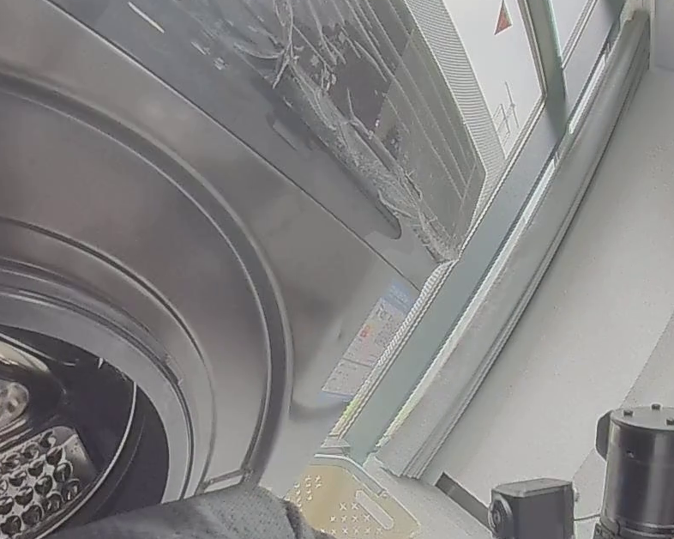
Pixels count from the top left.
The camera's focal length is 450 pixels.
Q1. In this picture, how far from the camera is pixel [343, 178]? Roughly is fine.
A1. 24 centimetres

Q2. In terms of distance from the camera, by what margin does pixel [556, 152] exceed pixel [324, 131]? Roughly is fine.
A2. 198 centimetres

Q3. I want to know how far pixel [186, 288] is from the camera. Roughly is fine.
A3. 21 centimetres

